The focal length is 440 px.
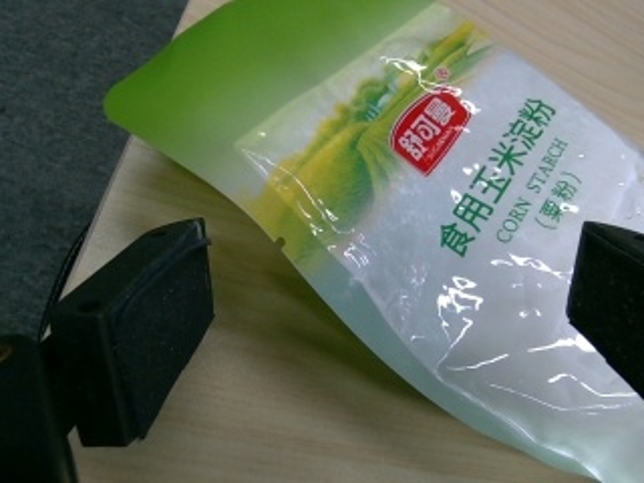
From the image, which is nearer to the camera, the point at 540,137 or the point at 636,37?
the point at 540,137

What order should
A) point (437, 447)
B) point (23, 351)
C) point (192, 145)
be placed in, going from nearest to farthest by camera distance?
point (23, 351) → point (192, 145) → point (437, 447)

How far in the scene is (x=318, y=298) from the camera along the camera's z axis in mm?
131

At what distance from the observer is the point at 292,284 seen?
130mm

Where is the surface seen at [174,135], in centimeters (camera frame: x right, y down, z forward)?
(-3.4, -2.5, 10.6)

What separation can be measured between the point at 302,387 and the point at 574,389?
0.238 ft

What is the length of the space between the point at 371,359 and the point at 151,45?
0.992 m

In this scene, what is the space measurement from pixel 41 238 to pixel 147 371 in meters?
0.779

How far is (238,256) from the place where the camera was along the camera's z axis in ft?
0.419

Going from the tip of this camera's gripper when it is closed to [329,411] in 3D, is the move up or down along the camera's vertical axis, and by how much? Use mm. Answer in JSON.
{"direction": "down", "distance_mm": 39}

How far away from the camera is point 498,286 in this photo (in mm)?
117

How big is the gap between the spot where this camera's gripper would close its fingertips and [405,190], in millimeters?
24

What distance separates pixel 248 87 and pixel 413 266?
0.210 ft

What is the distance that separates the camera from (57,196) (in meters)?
0.765

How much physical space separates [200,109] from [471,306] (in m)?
0.086

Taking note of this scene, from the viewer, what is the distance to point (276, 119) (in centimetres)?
11.5

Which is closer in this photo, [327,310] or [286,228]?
[286,228]

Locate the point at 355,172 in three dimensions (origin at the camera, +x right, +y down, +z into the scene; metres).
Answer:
(0.009, -0.019, 0.118)

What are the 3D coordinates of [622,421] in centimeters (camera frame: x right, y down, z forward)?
(7.9, 4.7, 10.7)

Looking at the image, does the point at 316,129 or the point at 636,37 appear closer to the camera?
the point at 316,129

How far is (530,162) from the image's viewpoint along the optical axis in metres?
0.132

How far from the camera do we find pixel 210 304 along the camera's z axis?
0.320 ft

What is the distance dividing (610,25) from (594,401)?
0.270 meters

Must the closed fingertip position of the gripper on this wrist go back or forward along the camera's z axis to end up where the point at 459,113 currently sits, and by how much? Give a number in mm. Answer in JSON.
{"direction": "forward", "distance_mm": 25}

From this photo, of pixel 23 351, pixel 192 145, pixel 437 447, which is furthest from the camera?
pixel 437 447

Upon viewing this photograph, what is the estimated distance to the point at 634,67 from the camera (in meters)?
0.261

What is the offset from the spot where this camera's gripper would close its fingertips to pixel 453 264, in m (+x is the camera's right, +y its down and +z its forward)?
(0.017, -0.001, 0.006)
